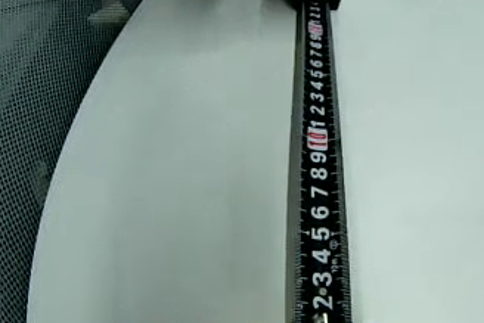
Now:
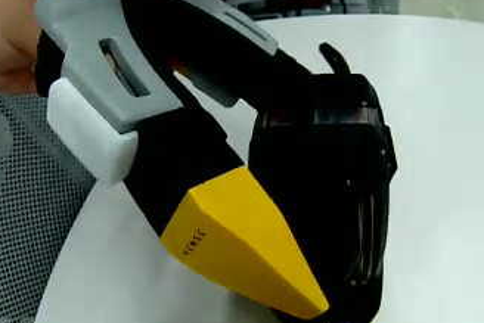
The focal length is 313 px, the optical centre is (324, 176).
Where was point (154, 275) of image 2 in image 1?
[208, 21]
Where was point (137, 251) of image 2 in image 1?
[192, 16]
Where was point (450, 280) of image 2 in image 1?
[390, 10]
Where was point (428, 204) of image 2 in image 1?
out of view
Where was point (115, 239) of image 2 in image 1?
[172, 16]
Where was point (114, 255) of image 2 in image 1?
[173, 22]
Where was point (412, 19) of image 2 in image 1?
out of view
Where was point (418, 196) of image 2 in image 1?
out of view
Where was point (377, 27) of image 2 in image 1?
out of view
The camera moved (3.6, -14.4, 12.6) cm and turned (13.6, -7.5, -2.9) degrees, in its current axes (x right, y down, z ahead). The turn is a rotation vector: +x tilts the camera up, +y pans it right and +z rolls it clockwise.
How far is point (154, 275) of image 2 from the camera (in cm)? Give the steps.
Same point in image 1: (208, 21)
Lens distortion: too large to triangulate
Estimated depth ≈ 16.2 cm
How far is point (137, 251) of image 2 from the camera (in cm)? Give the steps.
Same point in image 1: (192, 16)
Lens distortion: too large to triangulate
Estimated depth ≈ 17.3 cm
